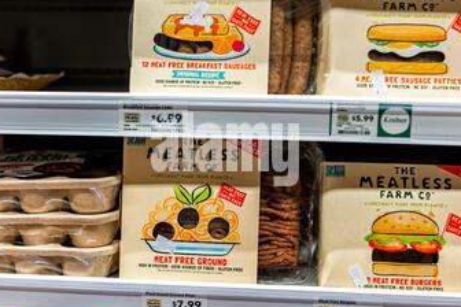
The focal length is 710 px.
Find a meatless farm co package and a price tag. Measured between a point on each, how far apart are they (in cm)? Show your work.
Meatless farm co package: at (409, 36), depth: about 60.2 cm
Price tag: at (371, 121), depth: about 57.4 cm
Offset in the image plane: about 8.3 cm
Depth offset = 60.2 - 57.4 = 2.8 cm
Distance = sqrt(offset in the image plane^2 + depth offset^2) = sqrt(8.3^2 + 2.8^2) = 8.8 cm
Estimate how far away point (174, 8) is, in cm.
61.4
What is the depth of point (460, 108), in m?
0.567
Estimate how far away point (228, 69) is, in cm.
61.0
